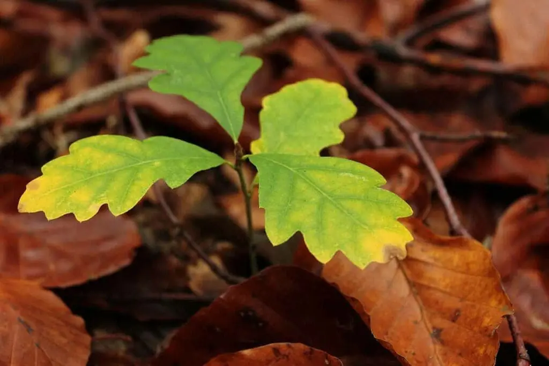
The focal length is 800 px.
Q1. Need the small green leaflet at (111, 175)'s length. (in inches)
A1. 2in

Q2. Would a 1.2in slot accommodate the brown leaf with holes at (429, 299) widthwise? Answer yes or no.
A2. no

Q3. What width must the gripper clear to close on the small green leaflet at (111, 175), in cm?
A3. 2cm

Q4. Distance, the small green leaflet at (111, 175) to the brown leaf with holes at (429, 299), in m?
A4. 0.10m

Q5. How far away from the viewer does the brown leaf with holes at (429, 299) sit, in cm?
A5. 23cm

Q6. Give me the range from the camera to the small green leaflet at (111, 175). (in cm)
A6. 21cm

